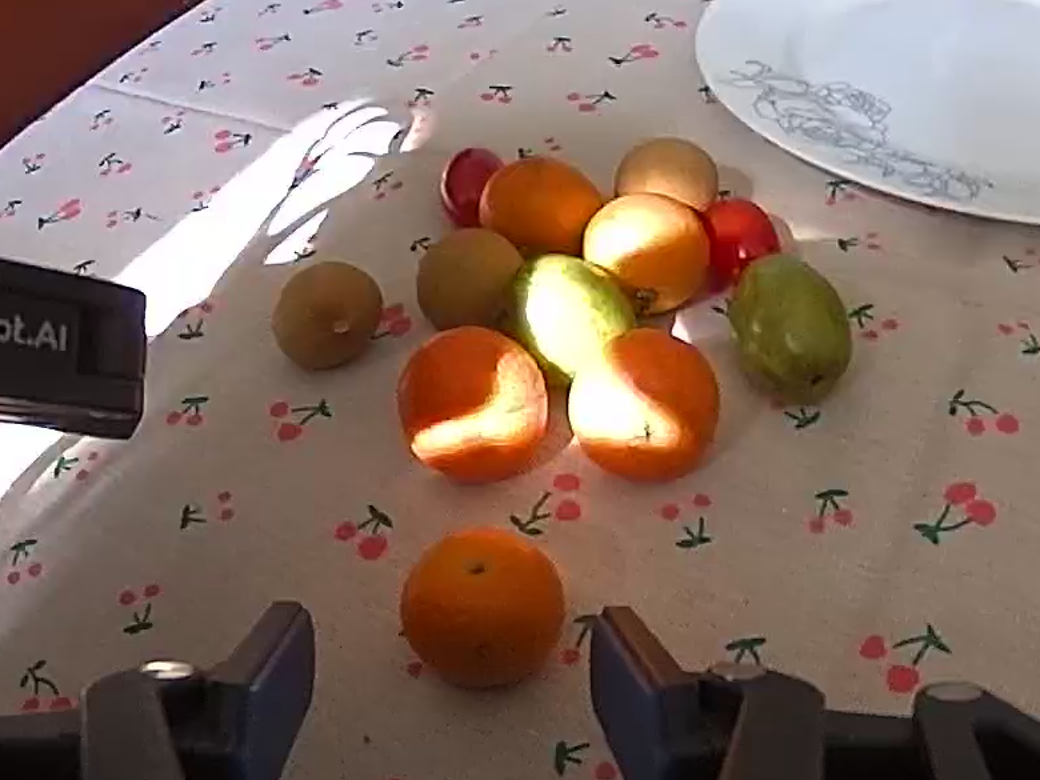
(1) is the lone orange at pixel (480, 606) thinner than 1.7 inches across
Solution: yes
(2) Could you estimate how far the lone orange at pixel (480, 606) is from the camera (inches)? Answer in a sentence.
Solution: The lone orange at pixel (480, 606) is at a depth of 6.9 inches.
